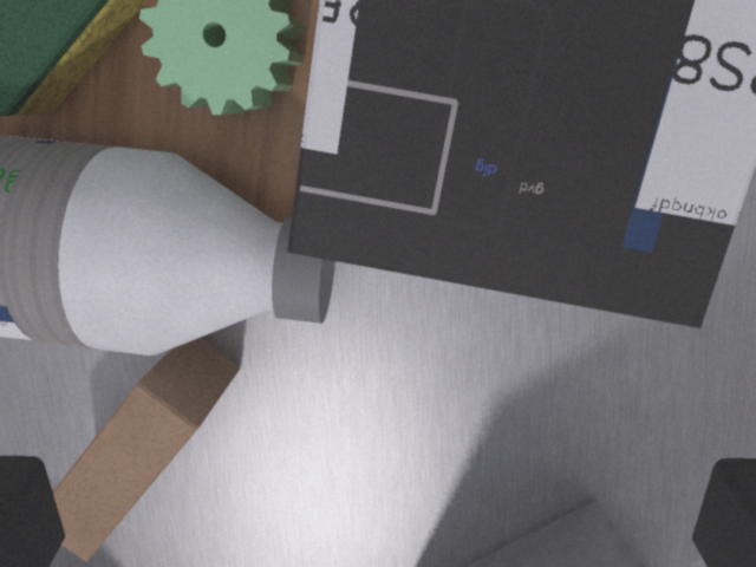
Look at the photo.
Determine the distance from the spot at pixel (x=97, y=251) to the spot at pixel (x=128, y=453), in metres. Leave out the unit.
0.07
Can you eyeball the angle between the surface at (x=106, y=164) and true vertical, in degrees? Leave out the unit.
25
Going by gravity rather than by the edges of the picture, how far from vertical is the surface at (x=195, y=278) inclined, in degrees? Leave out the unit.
62
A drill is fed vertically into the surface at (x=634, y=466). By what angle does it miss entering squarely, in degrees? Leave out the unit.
0
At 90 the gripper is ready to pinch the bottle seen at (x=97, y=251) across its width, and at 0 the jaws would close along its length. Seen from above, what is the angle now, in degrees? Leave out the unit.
5
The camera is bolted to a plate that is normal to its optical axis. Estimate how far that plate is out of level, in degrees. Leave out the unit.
17
